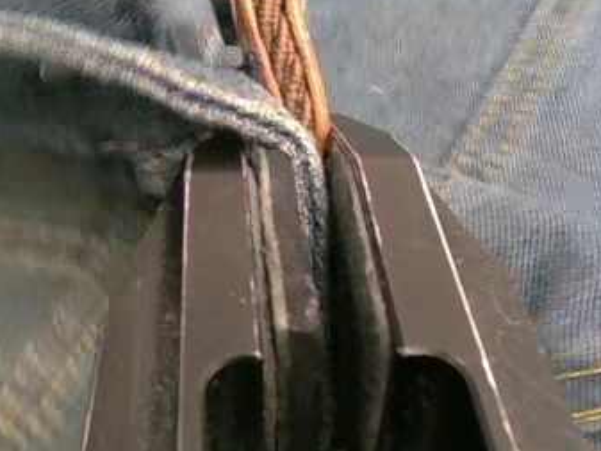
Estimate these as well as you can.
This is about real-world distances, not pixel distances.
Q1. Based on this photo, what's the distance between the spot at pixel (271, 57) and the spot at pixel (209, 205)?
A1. 2.6 centimetres.

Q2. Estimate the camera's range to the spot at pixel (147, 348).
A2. 6.1 centimetres.

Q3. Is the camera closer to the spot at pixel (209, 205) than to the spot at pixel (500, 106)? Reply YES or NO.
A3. YES.

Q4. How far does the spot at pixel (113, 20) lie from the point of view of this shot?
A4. 9.4 centimetres.

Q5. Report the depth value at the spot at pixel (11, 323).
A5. 12.9 centimetres.

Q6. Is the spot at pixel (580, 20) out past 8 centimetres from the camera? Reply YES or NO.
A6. YES.

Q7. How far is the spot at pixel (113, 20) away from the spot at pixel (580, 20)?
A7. 13.2 centimetres.

